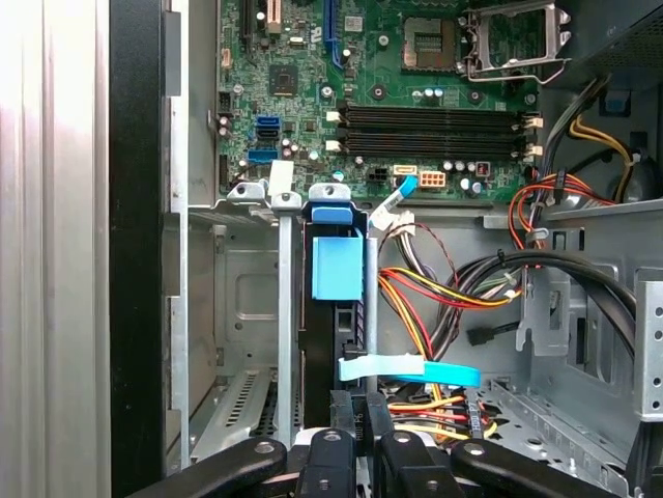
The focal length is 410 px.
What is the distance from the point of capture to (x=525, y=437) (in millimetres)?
249

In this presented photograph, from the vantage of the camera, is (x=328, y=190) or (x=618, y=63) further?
(x=618, y=63)

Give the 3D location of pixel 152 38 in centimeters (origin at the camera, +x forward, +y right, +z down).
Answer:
(14.9, -6.6, -7.9)

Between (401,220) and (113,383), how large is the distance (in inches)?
8.93

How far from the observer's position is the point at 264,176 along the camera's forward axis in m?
0.309

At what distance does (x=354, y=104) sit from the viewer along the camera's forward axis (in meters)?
0.313

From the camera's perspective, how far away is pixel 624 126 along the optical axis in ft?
1.099

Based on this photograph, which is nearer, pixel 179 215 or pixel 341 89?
pixel 179 215

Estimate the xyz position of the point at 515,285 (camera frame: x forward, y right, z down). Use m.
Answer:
(0.284, 0.128, 0.022)

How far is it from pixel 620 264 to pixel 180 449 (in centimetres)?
24.9

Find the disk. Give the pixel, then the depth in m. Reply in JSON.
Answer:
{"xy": [320, 342], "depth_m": 0.177}

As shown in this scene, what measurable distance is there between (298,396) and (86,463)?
0.261 metres

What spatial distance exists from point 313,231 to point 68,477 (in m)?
0.318

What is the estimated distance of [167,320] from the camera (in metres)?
0.157

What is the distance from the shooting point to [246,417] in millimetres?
228

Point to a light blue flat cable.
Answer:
(410,369)

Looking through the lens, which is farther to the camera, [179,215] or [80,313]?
[80,313]

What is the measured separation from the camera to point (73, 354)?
32.4cm

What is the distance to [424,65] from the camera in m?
0.315
